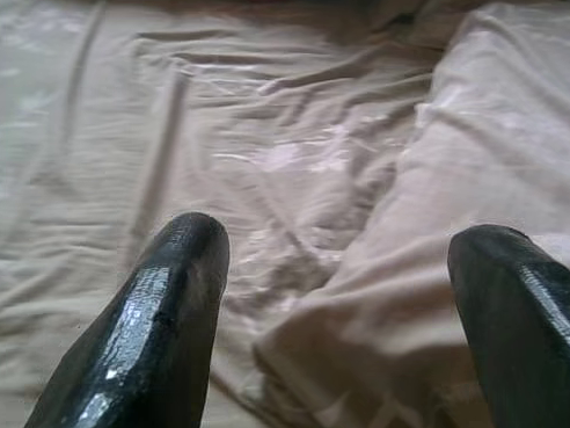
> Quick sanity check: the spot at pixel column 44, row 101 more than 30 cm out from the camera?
Yes
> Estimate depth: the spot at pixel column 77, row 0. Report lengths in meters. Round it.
It's about 0.86 m away.
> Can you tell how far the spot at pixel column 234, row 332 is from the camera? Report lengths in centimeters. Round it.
It's 39 cm away.
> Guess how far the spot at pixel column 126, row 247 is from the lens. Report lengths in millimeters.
460 mm.
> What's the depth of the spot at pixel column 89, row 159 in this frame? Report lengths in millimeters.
Close to 557 mm.
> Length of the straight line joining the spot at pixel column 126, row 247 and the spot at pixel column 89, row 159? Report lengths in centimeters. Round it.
16 cm or so.
